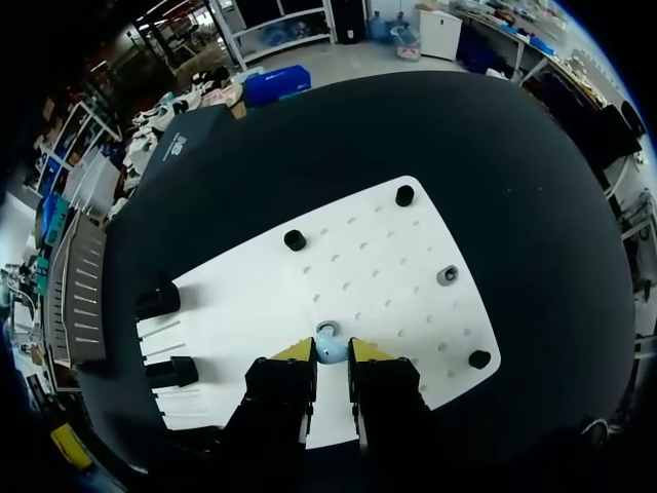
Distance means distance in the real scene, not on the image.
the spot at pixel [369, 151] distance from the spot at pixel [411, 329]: 14.5 cm
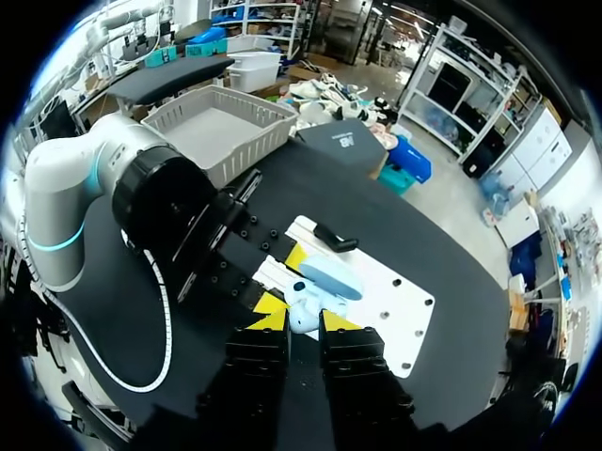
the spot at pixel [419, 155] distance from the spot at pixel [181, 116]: 136.9 cm
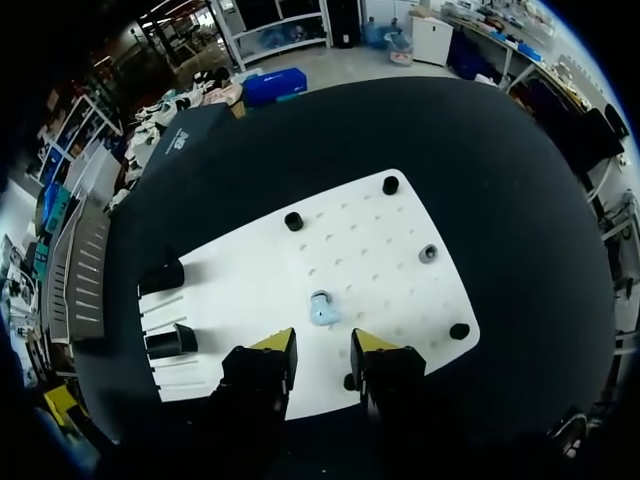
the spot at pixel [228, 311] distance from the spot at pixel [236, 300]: 1.2 cm
